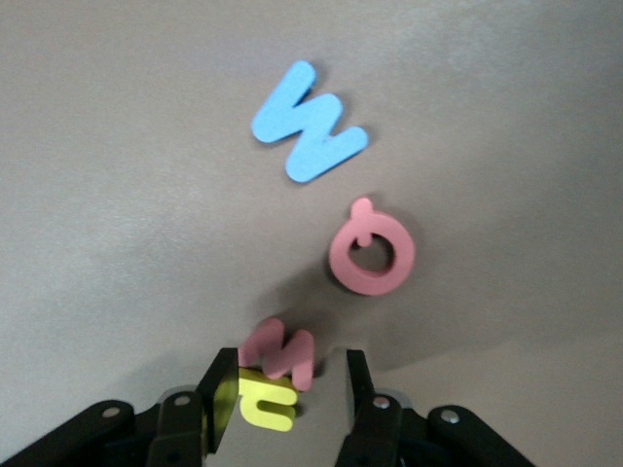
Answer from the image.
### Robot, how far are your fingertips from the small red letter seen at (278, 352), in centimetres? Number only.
1.5

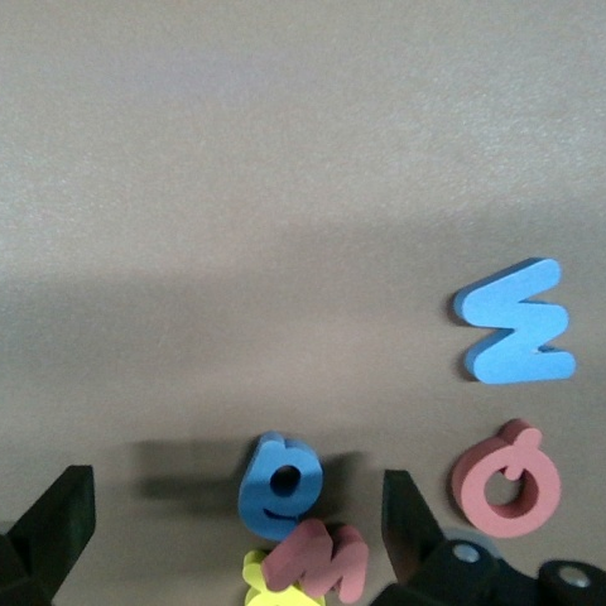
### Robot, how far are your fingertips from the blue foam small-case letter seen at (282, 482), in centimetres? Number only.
1.5

